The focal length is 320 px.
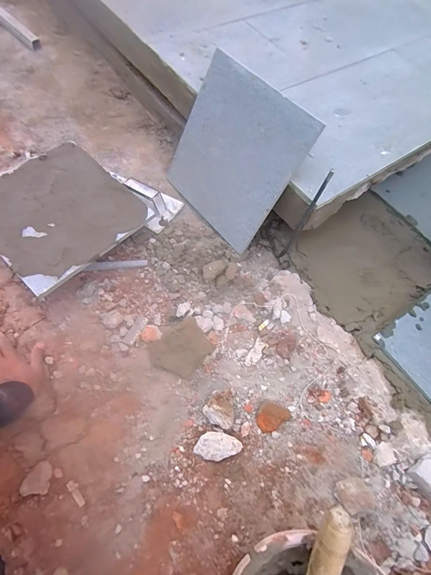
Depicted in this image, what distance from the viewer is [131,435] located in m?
0.565

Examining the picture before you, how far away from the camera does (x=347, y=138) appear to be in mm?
693

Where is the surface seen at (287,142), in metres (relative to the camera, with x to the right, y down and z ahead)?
(0.133, -0.268, 0.592)

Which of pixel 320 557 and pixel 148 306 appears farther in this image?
pixel 148 306

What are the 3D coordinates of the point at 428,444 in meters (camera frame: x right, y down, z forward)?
(0.374, 0.276, 0.563)

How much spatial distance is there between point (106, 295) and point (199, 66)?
1.905 feet

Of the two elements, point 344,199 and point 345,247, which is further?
point 345,247

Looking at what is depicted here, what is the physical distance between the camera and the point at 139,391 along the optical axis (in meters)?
0.606

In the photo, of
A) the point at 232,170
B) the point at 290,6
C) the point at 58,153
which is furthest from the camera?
the point at 290,6

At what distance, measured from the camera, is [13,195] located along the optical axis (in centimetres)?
68.5

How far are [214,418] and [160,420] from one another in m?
0.100

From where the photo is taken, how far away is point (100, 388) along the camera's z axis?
60.3 cm

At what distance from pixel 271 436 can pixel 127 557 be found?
288 mm

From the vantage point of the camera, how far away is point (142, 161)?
859 millimetres

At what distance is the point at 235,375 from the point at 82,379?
290 millimetres

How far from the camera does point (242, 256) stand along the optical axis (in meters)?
0.725

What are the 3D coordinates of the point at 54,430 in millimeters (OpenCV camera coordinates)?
(-276, 245, 549)

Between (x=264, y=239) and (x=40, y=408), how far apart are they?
574 millimetres

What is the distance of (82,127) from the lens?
903 millimetres

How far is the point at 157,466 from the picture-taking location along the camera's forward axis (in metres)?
0.551

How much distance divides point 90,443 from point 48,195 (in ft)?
1.671

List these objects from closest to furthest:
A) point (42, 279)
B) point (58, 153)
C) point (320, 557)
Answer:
point (320, 557) < point (42, 279) < point (58, 153)

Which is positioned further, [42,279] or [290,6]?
[290,6]
